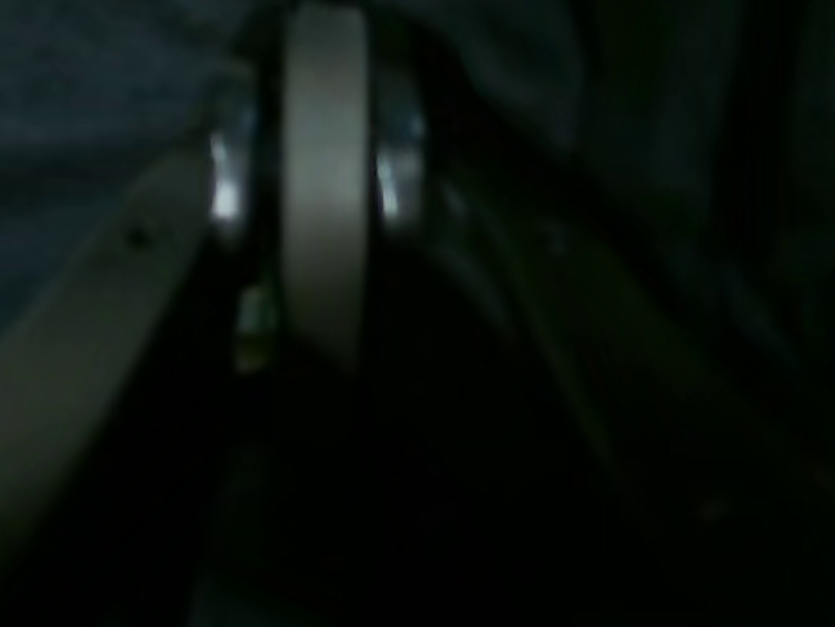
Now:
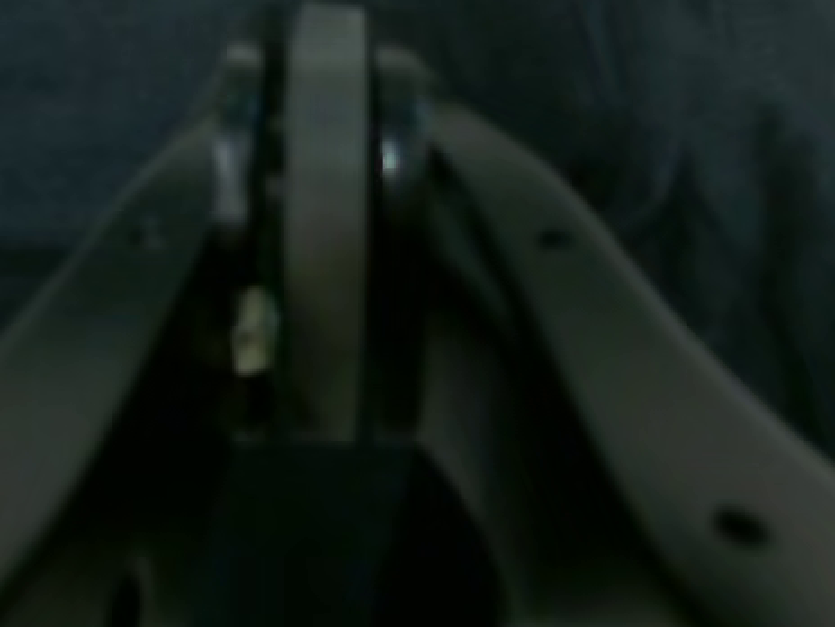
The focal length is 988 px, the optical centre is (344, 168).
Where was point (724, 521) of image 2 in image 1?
on the gripper
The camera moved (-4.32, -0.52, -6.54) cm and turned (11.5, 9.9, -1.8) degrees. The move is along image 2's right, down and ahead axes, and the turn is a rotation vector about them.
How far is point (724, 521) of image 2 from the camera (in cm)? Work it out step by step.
Same point in image 1: it moves with the camera, so can't triangulate
Depth by eye ≈ 5.9 cm
